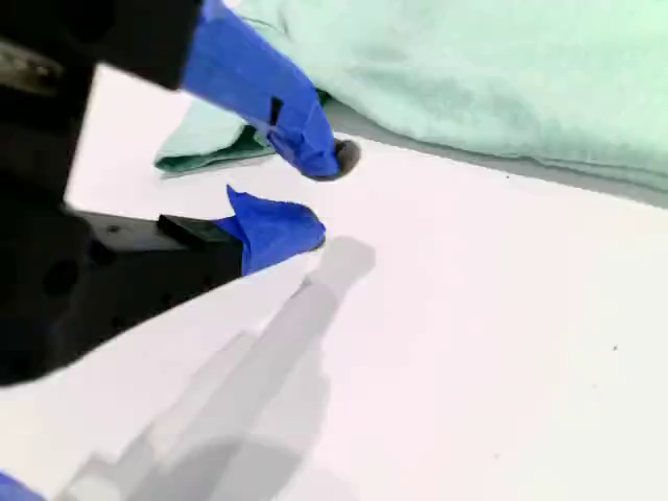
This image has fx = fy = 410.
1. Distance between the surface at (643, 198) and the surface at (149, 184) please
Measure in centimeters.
20.2 centimeters
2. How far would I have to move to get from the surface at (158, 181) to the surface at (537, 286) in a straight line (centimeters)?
Estimated: 17.7 centimeters.
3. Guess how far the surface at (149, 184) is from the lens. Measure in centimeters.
The depth is 20.6 centimeters.
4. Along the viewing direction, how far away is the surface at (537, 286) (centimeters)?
That's 10.8 centimeters.
